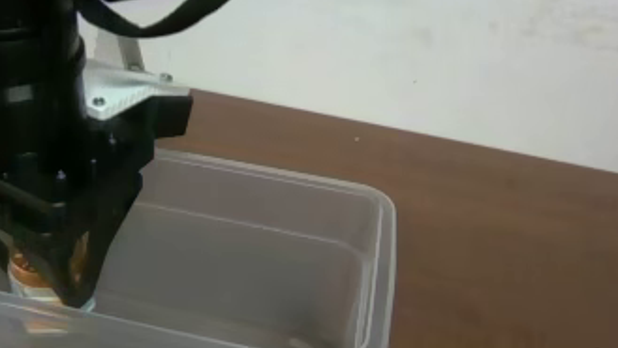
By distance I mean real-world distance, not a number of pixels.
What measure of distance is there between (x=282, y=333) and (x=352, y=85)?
0.37 metres

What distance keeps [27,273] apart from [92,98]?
0.297 ft

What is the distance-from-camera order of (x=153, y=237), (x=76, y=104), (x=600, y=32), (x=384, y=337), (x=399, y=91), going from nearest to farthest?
(x=384, y=337) < (x=76, y=104) < (x=153, y=237) < (x=600, y=32) < (x=399, y=91)

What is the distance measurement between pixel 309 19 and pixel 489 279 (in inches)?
12.43

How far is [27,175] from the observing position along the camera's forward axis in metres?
0.23

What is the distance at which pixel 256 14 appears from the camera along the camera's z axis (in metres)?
0.63

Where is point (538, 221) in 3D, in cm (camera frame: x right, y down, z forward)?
(18.2, 3.8, 51.3)

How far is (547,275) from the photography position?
0.45 metres

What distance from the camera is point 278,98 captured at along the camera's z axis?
667 mm

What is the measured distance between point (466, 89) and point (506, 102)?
3.8cm

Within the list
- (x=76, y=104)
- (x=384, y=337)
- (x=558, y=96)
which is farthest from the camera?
(x=558, y=96)

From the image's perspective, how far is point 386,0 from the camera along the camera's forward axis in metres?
0.59

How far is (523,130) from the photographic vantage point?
611mm

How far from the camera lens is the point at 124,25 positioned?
240mm

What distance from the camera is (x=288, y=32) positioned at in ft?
2.07

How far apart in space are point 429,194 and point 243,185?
0.916ft

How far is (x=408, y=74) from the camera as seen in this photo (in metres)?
0.61

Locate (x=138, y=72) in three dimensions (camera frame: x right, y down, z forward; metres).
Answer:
(-0.089, -0.053, 0.309)

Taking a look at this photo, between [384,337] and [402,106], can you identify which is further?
[402,106]

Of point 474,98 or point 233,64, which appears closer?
point 474,98

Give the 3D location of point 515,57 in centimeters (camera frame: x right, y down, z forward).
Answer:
(18.7, -10.7, 58.1)

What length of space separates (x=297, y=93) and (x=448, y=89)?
15.4cm

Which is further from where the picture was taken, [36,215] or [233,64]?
[233,64]
